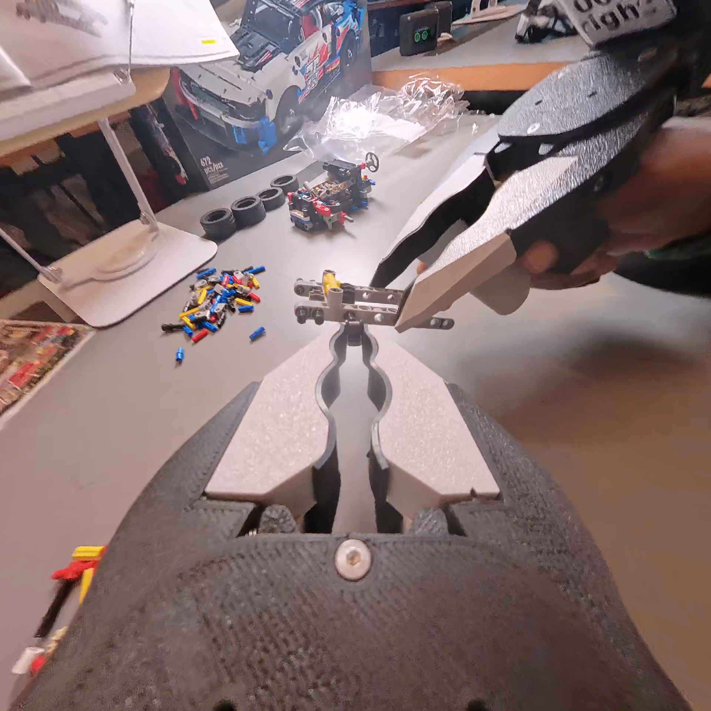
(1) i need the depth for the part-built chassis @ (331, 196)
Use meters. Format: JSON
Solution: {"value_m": 0.371}
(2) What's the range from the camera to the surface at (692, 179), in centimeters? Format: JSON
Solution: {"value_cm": 14.5}
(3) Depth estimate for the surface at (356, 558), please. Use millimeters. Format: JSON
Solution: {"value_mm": 52}
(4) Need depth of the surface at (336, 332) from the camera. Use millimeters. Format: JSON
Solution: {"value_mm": 122}
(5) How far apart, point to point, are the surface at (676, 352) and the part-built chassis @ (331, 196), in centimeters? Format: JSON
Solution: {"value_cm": 35.8}
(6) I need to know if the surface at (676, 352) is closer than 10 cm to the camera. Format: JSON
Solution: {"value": false}
